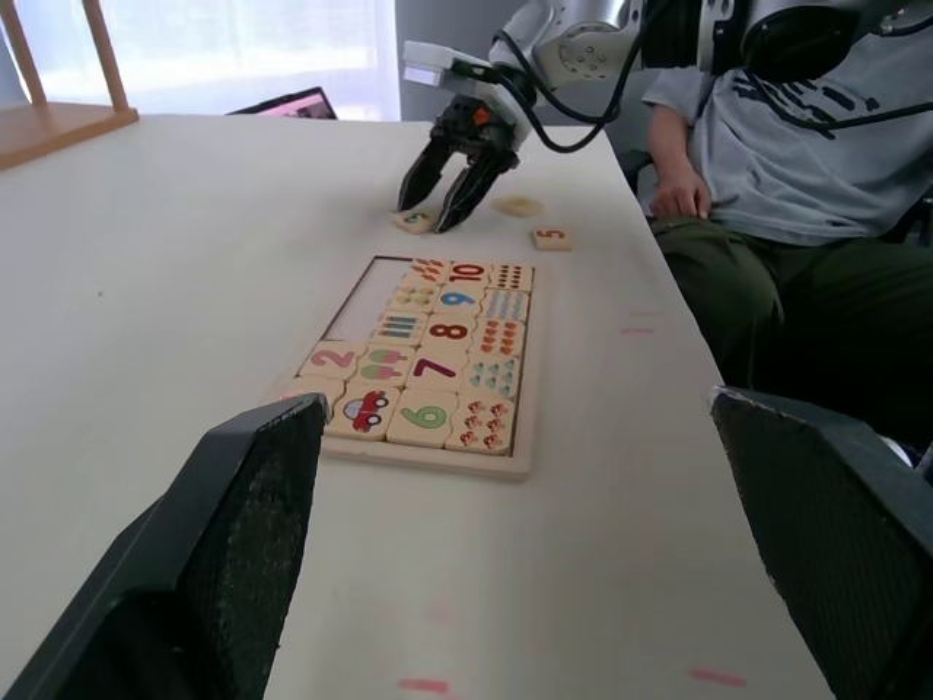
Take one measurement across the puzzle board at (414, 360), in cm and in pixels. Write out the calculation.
Physical span ≈ 12.0 cm
Edge pixels: (308, 350), (537, 373)
Span in the image = sqrt((537 - 308)^2 + (373 - 350)^2) = 230 px
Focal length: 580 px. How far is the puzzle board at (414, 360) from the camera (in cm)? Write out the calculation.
Distance = focal length * physical span / span in the image = 580 * 12.0 / 230 = 30.3 cm
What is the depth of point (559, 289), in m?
0.377
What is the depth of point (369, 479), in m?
0.236
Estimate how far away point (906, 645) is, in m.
0.061
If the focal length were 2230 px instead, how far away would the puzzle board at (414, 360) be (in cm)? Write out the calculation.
Distance = focal length * physical span / span in the image = 2230 * 12.0 / 230 = 116.3 cm
